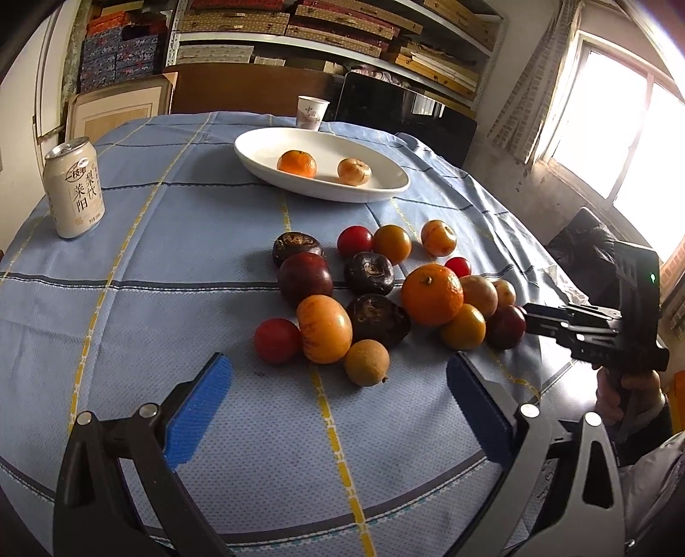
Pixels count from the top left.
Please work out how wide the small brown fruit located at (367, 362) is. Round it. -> around 3 centimetres
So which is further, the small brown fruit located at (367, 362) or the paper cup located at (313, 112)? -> the paper cup
